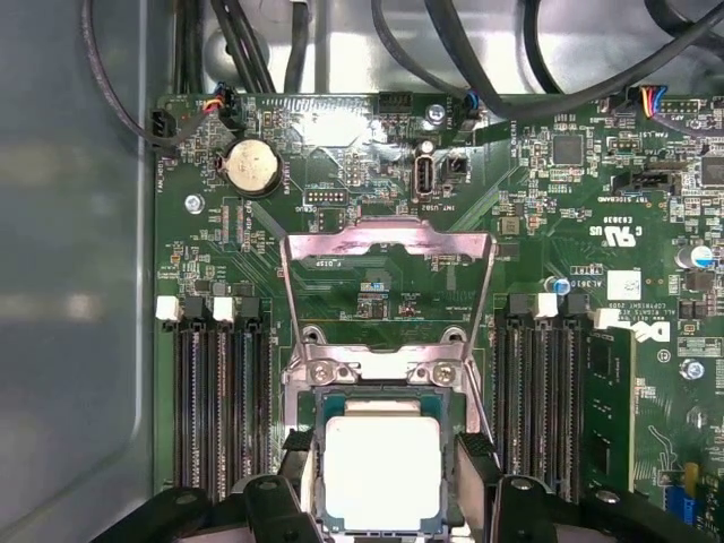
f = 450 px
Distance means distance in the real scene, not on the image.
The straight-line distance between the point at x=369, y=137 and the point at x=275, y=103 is 40 millimeters.
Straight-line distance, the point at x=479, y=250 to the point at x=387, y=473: 92 millimeters.
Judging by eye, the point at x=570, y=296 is 157 millimeters from the camera.
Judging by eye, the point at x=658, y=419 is 174 millimeters from the camera.
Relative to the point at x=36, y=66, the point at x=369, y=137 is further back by 59 millimeters.
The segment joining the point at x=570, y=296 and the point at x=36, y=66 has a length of 177 millimeters.
